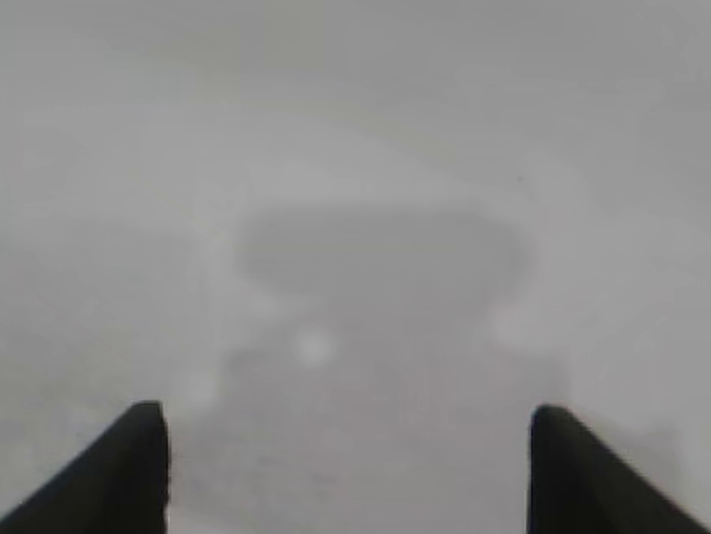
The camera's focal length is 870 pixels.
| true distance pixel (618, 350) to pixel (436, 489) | 64 mm |
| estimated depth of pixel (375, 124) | 258 mm |
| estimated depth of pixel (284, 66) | 261 mm |
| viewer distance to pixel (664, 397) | 245 mm |
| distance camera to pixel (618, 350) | 247 mm |
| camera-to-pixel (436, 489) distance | 244 mm |
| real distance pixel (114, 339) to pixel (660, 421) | 156 mm |
